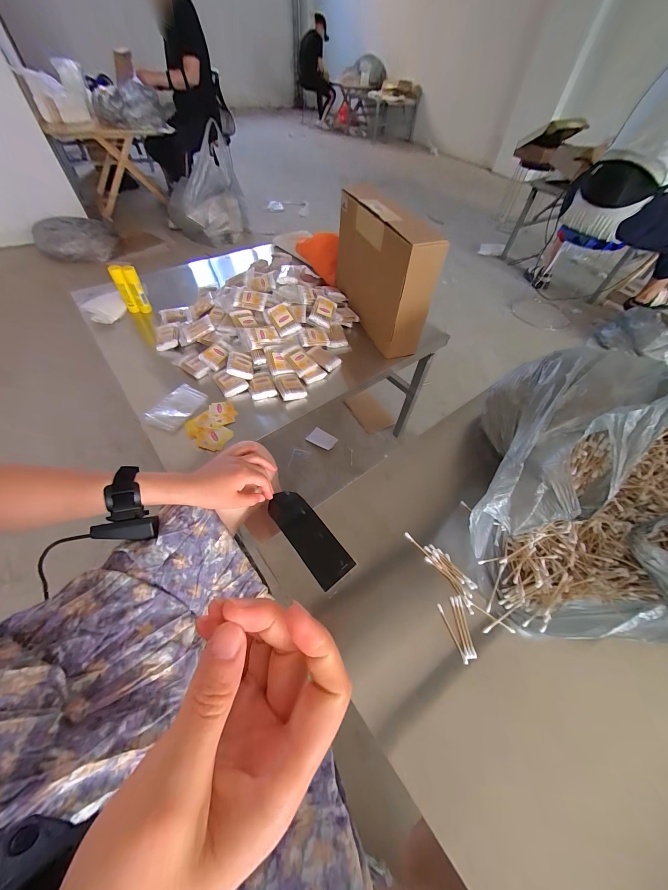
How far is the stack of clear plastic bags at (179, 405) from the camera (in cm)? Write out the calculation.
Opposite edges: (154, 427), (199, 391)
Actual size ≈ 12.2 cm
Apparent size = √((199 - 154)² + (427 - 391)²) = 58 px
Focal length ≈ 290 px
Distance = focal length · actual size / apparent size = 290 · 12.2 / 58 = 61.0 cm
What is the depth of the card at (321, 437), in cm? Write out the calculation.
Opposite edges: (310, 433), (334, 446)
Actual size ≈ 10.7 cm
Apparent size = √((334 - 310)² + (446 - 433)²) = 27 px
Distance = focal length · actual size / apparent size = 290 · 10.7 / 27 = 114.9 cm
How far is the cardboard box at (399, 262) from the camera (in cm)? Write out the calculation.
Opposite edges: (389, 202), (389, 359)
Actual size ≈ 39.8 cm
Apparent size = 359 - 202 = 157 px
Distance = focal length · actual size / apparent size = 290 · 39.8 / 157 = 73.5 cm
